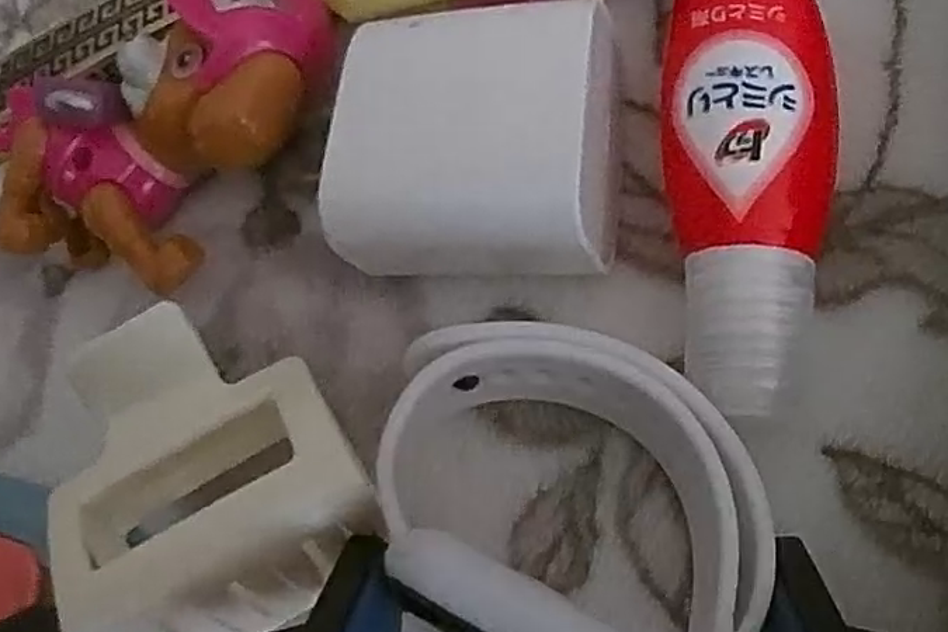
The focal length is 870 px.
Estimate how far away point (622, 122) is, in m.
0.148
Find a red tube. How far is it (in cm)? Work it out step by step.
Pixel: (747, 83)
Edge pixels: (665, 179), (834, 179)
Apparent size = 834 - 665 = 169 px
Real size ≈ 2.5 cm
Distance from the camera = focal length · real size / apparent size = 870 · 2.5 / 169 = 12.9 cm
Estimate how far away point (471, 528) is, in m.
0.137
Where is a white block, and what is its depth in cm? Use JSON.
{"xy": [466, 159], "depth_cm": 12.4}
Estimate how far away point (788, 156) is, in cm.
12.0
